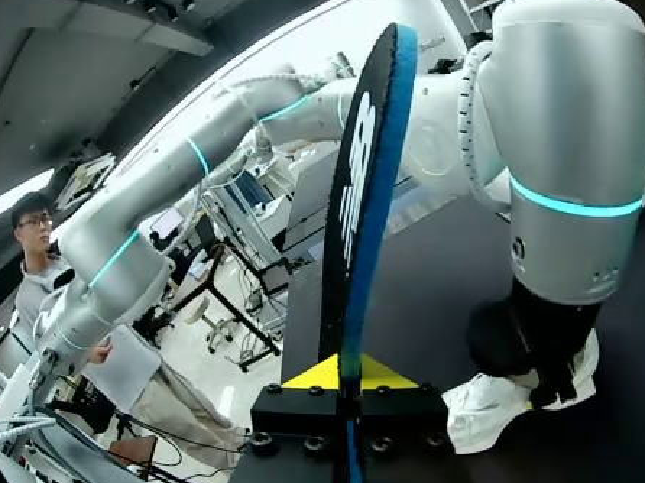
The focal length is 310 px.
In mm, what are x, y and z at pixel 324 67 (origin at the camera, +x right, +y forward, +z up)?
(-7, 1422, 922)

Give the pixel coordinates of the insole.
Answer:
(359, 178)

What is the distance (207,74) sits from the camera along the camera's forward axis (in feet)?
13.13

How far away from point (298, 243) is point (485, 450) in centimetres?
111.9

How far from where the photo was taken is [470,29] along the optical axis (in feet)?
11.25

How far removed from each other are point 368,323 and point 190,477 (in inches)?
75.12

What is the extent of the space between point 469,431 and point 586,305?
243mm

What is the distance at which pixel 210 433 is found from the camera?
1194 millimetres

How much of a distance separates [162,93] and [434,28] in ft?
14.52

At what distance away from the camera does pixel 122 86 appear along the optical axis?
11.530ft

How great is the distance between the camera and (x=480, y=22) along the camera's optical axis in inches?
129.77

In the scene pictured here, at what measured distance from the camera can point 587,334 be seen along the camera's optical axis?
181 mm

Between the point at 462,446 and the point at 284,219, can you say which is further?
the point at 284,219

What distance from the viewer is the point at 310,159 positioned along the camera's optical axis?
4.12 meters

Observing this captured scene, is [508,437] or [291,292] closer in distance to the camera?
[508,437]

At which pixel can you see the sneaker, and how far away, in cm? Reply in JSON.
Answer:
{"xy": [502, 402], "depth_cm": 27.3}

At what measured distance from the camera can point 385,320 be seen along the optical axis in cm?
65.5

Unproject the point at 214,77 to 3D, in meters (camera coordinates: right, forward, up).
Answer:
(-1.728, 4.027, 2.532)

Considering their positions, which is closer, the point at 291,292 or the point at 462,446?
the point at 462,446
